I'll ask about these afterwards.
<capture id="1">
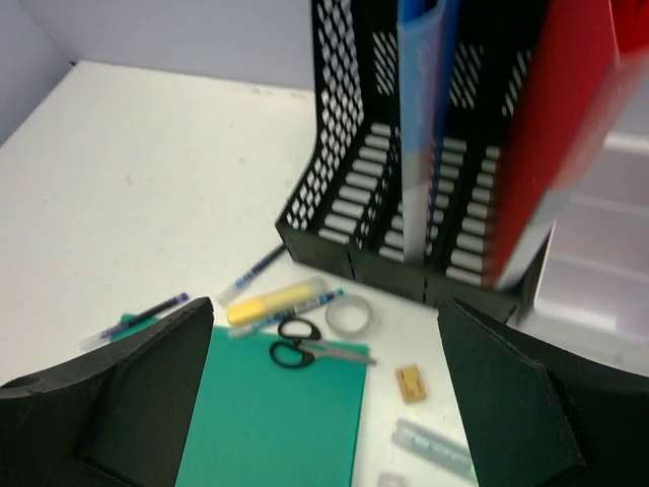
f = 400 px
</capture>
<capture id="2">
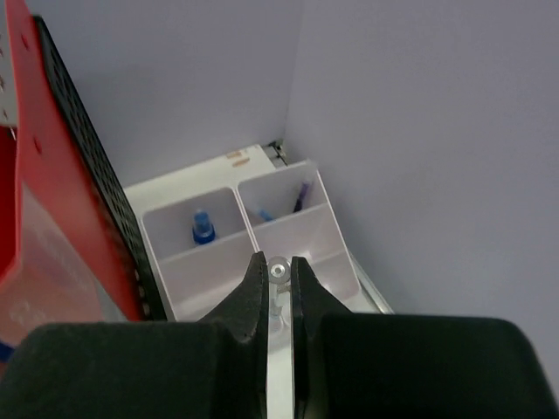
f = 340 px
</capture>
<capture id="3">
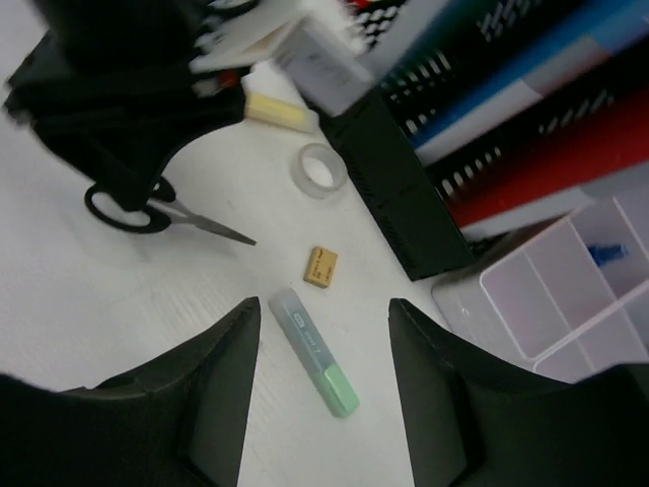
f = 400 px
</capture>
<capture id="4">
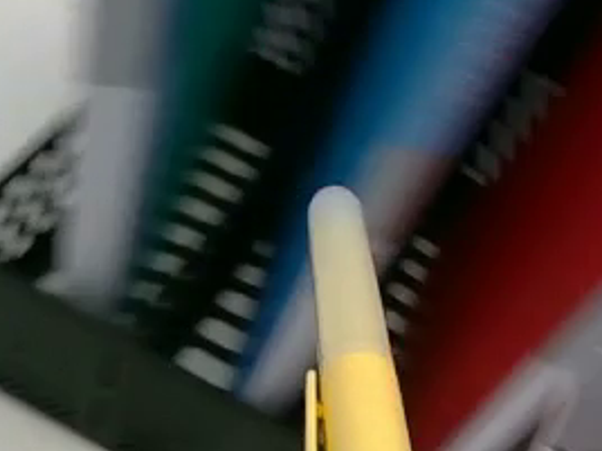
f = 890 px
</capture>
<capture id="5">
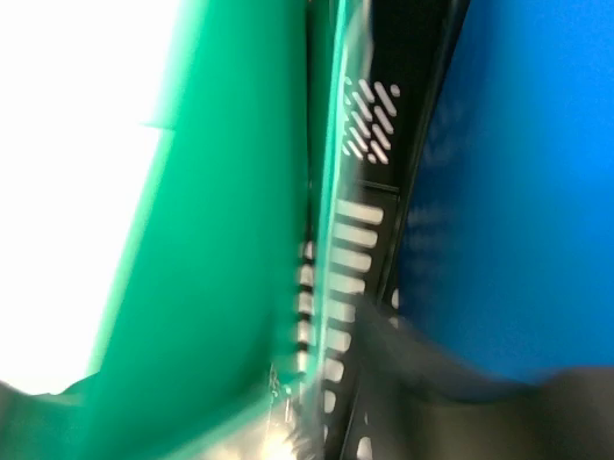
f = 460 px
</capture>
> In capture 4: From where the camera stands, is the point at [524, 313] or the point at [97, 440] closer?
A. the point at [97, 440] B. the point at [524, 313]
B
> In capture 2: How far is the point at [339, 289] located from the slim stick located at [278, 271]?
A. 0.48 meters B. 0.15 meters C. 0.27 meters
C
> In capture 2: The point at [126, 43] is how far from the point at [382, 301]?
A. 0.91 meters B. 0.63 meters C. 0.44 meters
C
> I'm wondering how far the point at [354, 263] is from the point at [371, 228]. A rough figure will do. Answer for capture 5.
0.03 meters
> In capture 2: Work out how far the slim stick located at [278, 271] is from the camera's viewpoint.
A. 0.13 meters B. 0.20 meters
A
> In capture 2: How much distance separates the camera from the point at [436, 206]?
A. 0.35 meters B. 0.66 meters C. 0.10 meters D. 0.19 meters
A
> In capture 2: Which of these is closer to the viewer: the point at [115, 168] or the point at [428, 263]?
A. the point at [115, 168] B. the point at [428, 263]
B
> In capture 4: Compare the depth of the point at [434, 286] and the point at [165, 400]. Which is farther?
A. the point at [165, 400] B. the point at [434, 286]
B
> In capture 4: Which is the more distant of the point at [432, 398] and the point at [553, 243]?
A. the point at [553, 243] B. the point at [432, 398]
B
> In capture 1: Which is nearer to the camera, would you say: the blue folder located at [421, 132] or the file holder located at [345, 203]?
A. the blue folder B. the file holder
A
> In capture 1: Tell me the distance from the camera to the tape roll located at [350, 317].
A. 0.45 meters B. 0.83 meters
A
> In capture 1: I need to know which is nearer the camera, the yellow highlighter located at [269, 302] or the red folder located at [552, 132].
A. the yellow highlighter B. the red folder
B
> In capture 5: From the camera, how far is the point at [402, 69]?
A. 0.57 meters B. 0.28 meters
B
